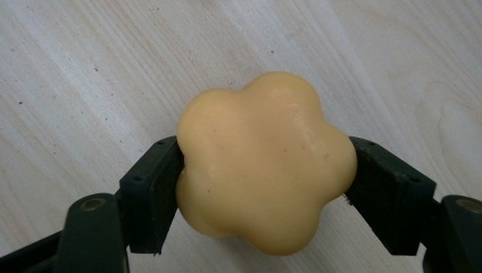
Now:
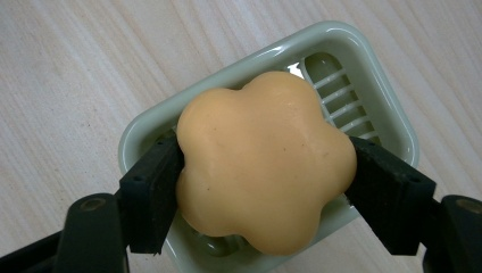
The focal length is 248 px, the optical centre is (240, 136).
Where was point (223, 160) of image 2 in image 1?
moved
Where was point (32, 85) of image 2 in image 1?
out of view
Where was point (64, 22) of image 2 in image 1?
out of view
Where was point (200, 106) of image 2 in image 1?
moved
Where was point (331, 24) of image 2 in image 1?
out of view
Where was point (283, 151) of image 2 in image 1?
moved
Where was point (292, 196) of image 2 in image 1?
moved
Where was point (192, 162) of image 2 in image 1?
moved
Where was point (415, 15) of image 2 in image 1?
out of view
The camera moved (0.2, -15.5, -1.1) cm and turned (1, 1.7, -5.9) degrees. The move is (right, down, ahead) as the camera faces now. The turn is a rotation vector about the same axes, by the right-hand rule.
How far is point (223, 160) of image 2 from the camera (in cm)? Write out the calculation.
In image 1: it moved, so can't triangulate
Depth ≈ 7.5 cm
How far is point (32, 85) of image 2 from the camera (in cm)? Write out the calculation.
In image 1: out of view, so can't triangulate
Depth ≈ 12.6 cm
